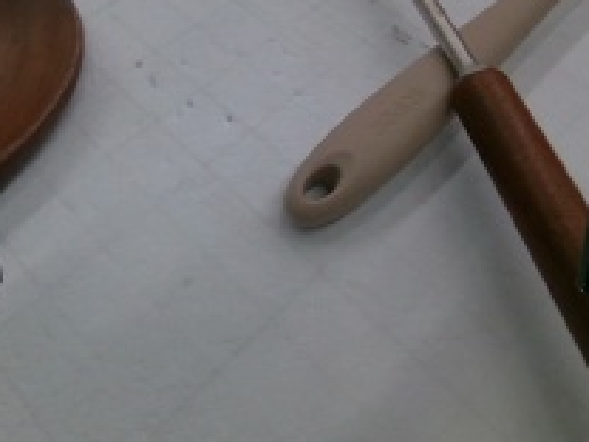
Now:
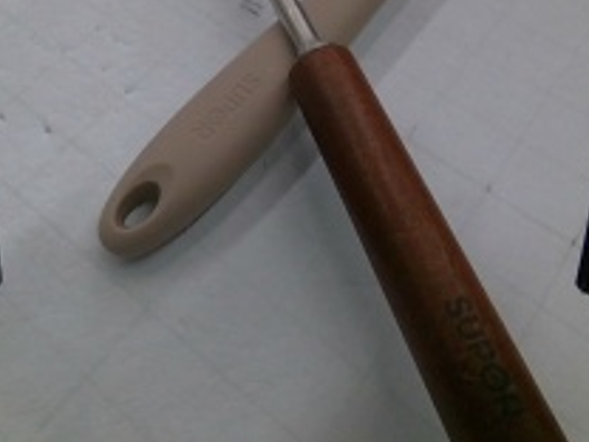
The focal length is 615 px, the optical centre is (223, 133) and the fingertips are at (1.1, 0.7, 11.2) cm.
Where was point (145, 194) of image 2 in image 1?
[325, 176]
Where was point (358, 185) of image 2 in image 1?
[517, 183]
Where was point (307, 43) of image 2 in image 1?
[467, 67]
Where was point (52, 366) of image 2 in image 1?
[242, 308]
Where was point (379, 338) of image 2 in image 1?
[520, 319]
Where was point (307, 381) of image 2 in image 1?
[458, 345]
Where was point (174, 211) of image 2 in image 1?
[352, 190]
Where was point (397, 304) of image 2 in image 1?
[552, 283]
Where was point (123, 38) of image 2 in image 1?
[290, 50]
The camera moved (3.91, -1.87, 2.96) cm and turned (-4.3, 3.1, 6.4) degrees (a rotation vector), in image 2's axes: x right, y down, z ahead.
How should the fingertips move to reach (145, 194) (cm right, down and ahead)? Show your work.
Match in image 1: (325, 176)
Lens distortion: small
With the camera's turn undone = (325, 176) rotated by (4.3, -3.1, -6.4) degrees = (293, 120)
Disparity in x = 293 - 145 = 148 px
Pixels from centre = 293 - 223 = 70 px
Depth = (focal length · move right - pixels from centre · move ahead) / disparity = (615 · 3.91 - 70 · 2.96) / 148 = (2404.65 - 207.2) / 148 = 2197.45 / 148 = 14.8 cm
Right of the camera = (x - centre x) · depth / focal length = (145 - 223) · 14.8 / 615 = -1.9 cm
Down from the camera = (y - centre y) · depth / focal length = (194 - 133) · 14.8 / 615 = 1.5 cm
Offset = (right, down, depth) - fingertips = (-1.9, 1.5, 14.8) - (1.1, 0.7, 11.2) = (-3.0, 0.8, 3.6) cm
Would the fingertips close on that exact spot? no
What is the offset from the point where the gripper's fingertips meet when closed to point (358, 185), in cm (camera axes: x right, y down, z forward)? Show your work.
Match in image 1: (517, 183)
Lens distortion: small
With the camera's turn undone = (517, 183) rotated by (4.3, -3.1, -6.4) degrees = (478, 106)
Disparity in x = 478 - 358 = 120 px
Pixels from centre = 478 - 223 = 255 px
Depth = (focal length · move right - pixels from centre · move ahead) / disparity = (615 · 3.91 - 255 · 2.96) / 120 = (2404.65 - 754.8) / 120 = 1649.85 / 120 = 13.7 cm
Right of the camera = (x - centre x) · depth / focal length = (358 - 223) · 13.7 / 615 = 3.0 cm
Down from the camera = (y - centre y) · depth / focal length = (185 - 133) · 13.7 / 615 = 1.2 cm
Offset = (right, down, depth) - fingertips = (3.0, 1.2, 13.7) - (1.1, 0.7, 11.2) = (1.9, 0.5, 2.5) cm
Would the fingertips close on that exact spot? no
